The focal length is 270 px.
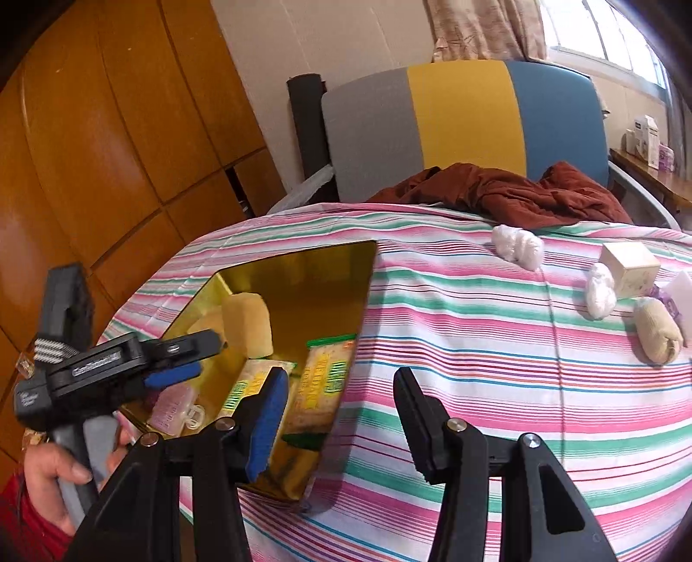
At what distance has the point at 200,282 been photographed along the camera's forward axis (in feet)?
1.69

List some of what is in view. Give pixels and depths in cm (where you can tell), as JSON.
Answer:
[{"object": "pink case", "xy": [172, 409], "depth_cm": 22.0}, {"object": "small cream box", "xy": [629, 268]}, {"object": "striped worktop", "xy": [475, 337], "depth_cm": 22.2}, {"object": "beige roll", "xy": [659, 330]}]

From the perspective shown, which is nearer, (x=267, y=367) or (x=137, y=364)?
(x=137, y=364)

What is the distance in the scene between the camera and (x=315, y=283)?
36.5cm

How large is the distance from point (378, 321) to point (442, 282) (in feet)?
0.31

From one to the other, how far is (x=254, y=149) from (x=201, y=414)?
1.41m

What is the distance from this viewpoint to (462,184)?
38.2cm

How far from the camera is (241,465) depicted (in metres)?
0.06

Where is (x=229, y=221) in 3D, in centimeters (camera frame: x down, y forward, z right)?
(-37.9, 113.9, -52.0)

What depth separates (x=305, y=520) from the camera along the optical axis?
14.2 centimetres

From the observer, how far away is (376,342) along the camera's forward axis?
10.00 inches

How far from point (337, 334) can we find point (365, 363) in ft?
0.24

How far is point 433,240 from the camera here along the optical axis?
358mm

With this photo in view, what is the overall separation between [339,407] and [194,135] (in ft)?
4.11

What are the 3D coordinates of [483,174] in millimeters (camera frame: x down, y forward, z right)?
(-200, 339, 226)

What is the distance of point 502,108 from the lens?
0.58 metres

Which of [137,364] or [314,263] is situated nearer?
[137,364]

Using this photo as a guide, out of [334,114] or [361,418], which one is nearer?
[361,418]
